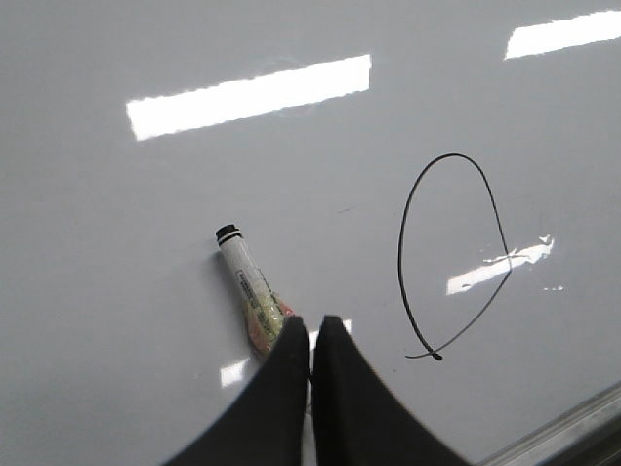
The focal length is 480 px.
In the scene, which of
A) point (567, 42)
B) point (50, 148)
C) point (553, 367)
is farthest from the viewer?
point (567, 42)

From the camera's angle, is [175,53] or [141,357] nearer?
[141,357]

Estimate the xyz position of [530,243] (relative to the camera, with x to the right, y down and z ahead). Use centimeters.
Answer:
(16.8, 0.8, 37.1)

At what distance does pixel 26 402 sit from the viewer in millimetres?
262

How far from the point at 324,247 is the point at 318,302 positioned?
0.122 ft

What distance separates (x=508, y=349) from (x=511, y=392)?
28 mm

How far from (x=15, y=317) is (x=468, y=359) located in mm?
280

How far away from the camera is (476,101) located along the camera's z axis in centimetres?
39.2

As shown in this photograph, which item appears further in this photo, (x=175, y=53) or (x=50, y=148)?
(x=175, y=53)

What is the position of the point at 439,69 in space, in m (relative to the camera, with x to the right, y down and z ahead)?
(0.106, -0.133, 0.390)

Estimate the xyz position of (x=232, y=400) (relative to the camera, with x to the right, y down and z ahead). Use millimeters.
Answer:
(-45, 97, 287)

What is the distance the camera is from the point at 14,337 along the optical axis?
0.878 feet

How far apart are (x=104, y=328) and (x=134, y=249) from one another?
48mm

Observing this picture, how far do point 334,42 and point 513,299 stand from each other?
0.771 feet

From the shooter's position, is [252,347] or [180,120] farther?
[180,120]

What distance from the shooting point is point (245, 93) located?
339mm

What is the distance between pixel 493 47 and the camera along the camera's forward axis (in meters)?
0.410

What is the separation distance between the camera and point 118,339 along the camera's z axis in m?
0.280

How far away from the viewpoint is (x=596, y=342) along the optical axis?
36.3 centimetres

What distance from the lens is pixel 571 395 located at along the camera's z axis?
345 mm

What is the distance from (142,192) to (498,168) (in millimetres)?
267

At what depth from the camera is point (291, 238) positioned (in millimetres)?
322

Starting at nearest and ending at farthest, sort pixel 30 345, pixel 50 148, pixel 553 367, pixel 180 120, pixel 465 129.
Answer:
pixel 30 345 → pixel 50 148 → pixel 180 120 → pixel 553 367 → pixel 465 129
